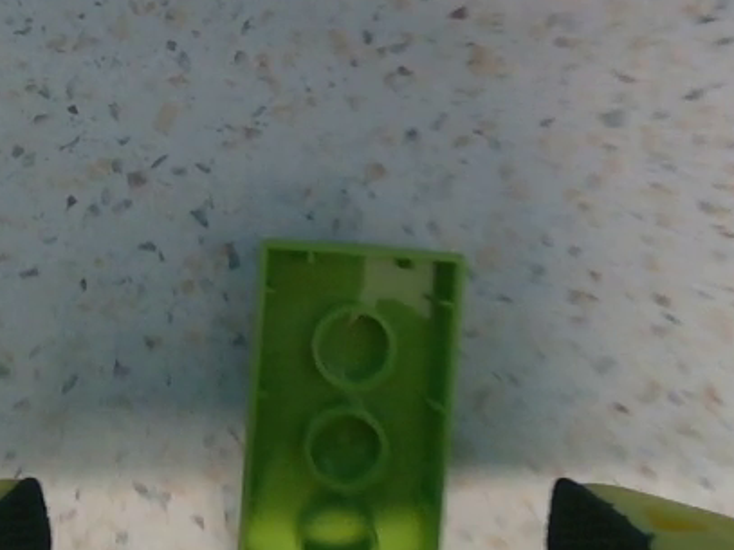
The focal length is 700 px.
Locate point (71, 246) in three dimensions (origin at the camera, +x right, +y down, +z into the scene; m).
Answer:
(-0.050, -0.005, 0.115)

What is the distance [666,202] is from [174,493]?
99mm

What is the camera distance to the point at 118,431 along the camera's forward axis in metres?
0.117

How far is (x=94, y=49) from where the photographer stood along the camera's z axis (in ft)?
0.372

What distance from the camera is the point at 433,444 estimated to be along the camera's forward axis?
0.114 meters

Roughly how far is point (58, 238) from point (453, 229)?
0.222ft

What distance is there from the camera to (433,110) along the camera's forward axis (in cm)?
12.2

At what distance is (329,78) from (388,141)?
1.5cm

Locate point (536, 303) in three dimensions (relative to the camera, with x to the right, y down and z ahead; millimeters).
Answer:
(29, 5, 126)

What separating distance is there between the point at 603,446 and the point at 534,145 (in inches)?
2.13

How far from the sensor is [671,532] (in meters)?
0.078

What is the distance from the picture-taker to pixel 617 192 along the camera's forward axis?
4.99 inches

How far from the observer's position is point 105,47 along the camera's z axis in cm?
11.4

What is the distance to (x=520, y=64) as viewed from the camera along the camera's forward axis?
0.404 feet

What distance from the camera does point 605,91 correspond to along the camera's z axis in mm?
125

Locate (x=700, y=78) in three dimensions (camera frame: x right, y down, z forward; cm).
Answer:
(5.8, -3.4, 12.8)

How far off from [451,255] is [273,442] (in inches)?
1.61

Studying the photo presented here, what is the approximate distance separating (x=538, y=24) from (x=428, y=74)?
0.021 m
